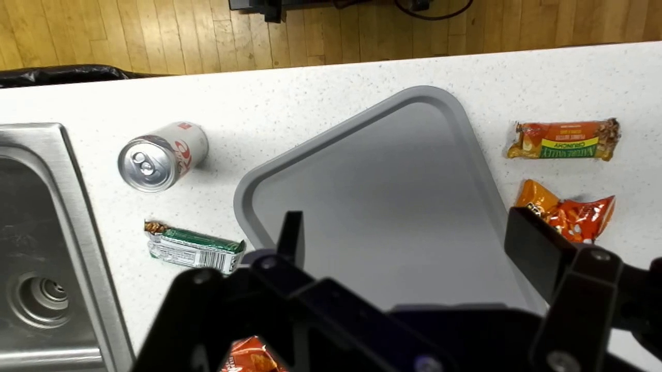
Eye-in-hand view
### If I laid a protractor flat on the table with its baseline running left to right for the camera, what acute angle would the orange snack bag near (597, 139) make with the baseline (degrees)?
0°

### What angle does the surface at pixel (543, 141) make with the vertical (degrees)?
84°

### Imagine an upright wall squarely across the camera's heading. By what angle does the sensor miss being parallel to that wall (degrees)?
72°

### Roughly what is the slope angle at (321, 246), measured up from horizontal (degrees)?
1°

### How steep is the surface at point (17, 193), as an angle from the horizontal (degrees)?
2°

